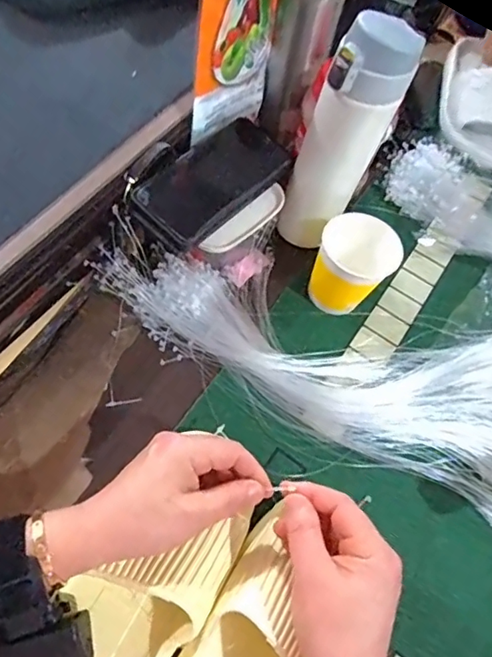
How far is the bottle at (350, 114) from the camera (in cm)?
46.8
